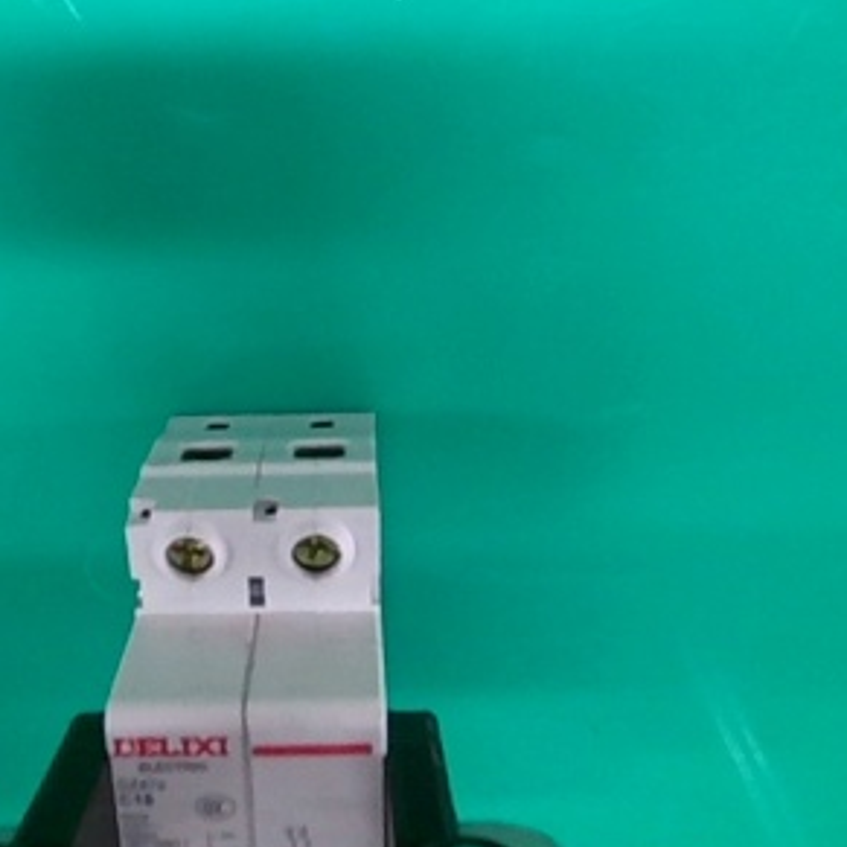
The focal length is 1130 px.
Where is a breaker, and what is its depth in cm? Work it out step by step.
Location: (245, 708)
Endpoints: (106, 723), (385, 715)
Apparent size = sqrt((385 - 106)^2 + (723 - 715)^2) = 279 px
Real size: about 3.5 cm
Depth = focal length * real size / apparent size = 1130 * 3.5 / 279 = 14.2 cm
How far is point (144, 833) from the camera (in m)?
0.143
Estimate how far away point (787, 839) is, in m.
0.221
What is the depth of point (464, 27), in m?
0.173
